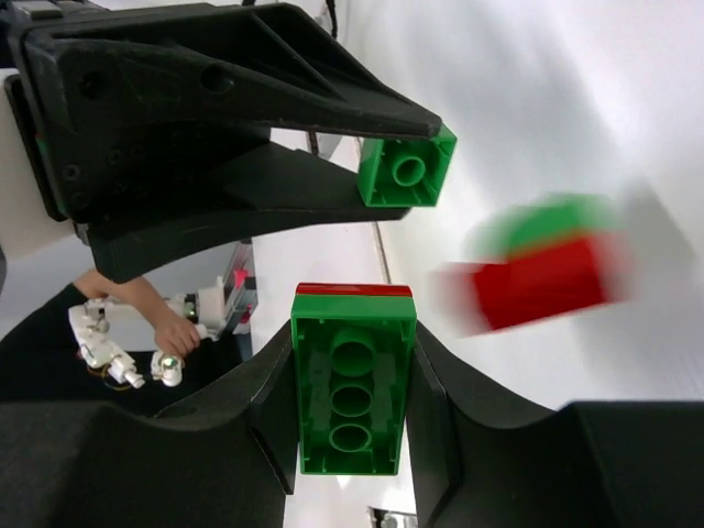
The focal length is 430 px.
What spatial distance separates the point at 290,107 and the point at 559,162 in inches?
7.22

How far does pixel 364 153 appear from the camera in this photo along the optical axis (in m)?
0.174

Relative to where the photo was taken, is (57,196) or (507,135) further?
(507,135)

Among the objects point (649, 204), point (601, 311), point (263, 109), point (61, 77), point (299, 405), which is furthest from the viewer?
point (601, 311)

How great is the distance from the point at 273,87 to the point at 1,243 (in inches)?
4.07

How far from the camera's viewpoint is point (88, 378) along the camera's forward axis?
3.297 feet

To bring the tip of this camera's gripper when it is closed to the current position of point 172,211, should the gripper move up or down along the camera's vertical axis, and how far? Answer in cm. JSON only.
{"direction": "up", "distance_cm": 4.3}

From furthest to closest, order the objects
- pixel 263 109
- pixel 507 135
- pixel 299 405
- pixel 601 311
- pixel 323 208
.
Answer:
pixel 507 135
pixel 601 311
pixel 323 208
pixel 263 109
pixel 299 405

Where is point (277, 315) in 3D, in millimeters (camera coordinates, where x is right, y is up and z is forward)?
(-148, -82, 778)

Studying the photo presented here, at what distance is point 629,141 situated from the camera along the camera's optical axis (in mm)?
218

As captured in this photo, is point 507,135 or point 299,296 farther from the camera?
point 507,135

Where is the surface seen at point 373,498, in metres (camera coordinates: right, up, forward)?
(0.014, -0.242, 0.453)

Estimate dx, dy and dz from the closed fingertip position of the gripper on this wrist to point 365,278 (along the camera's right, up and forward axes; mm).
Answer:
(9, 11, 320)

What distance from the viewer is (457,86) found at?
0.338 metres

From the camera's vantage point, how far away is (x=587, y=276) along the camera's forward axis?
168mm

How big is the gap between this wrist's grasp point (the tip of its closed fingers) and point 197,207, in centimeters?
7.4

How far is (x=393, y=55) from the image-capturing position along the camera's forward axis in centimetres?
42.6

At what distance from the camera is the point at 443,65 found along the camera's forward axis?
35.4 cm

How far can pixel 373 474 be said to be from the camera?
5.47 inches

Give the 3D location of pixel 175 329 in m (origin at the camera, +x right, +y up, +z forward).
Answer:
(-0.458, -0.150, 1.071)

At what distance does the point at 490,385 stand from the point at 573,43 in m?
0.242

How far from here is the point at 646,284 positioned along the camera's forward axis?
211 mm

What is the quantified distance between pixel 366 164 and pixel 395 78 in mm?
291

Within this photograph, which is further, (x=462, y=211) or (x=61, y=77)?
(x=462, y=211)

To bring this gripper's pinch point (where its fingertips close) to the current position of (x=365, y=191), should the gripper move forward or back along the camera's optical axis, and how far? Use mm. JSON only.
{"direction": "forward", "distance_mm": 26}

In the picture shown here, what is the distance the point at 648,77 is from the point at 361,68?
0.488ft

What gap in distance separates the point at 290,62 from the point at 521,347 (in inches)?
8.69
